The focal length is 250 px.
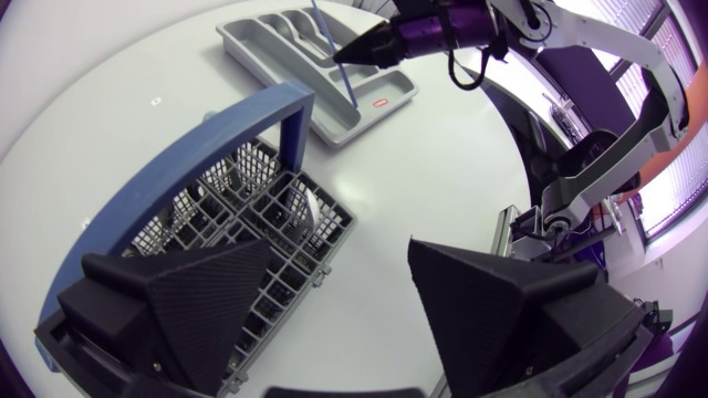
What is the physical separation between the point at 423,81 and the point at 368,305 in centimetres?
54.3

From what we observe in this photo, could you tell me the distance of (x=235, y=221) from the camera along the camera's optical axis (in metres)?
0.167

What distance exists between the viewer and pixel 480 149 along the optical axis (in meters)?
0.527

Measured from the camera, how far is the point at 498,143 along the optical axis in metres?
0.575

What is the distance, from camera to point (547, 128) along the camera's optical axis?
946 millimetres

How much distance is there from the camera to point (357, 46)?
23.6 centimetres

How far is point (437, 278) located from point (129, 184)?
0.381 feet

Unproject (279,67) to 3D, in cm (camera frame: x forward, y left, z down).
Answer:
(44.3, 12.5, -21.9)

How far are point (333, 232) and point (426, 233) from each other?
21.3 cm

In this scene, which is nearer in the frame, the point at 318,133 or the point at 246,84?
the point at 318,133

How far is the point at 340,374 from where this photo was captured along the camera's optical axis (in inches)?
8.94

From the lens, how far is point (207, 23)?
1.541ft

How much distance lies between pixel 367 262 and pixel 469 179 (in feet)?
0.936

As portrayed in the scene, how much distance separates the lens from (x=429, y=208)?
15.26 inches

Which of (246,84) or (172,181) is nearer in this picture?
(172,181)

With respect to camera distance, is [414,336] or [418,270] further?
[414,336]

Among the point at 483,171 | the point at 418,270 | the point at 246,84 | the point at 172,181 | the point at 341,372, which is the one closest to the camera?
the point at 172,181

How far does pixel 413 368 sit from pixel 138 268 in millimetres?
337

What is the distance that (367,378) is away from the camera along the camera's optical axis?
231 millimetres

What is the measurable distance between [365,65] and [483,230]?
15.65 inches

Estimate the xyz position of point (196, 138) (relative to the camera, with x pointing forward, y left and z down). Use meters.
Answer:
(0.086, 0.058, -0.016)

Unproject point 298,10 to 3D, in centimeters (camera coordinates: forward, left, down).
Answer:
(49.4, 10.9, -40.6)

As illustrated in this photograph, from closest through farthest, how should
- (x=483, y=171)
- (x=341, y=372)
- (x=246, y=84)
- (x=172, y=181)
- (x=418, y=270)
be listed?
(x=172, y=181), (x=418, y=270), (x=341, y=372), (x=246, y=84), (x=483, y=171)
